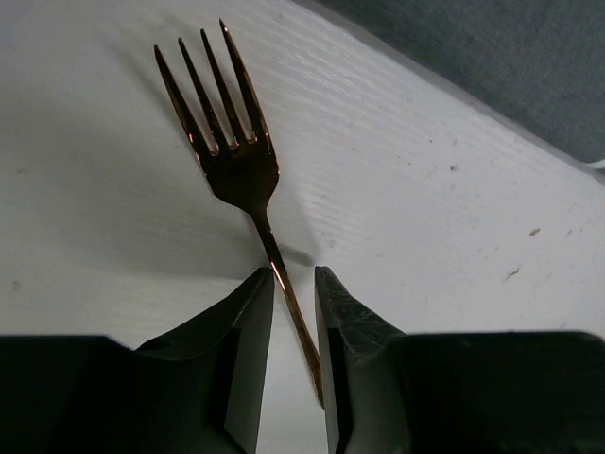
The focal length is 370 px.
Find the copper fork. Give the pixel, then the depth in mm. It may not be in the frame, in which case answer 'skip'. 240,170, 118 millimetres
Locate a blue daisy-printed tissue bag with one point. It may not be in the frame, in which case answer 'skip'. skip
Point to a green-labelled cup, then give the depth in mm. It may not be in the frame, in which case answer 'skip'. skip
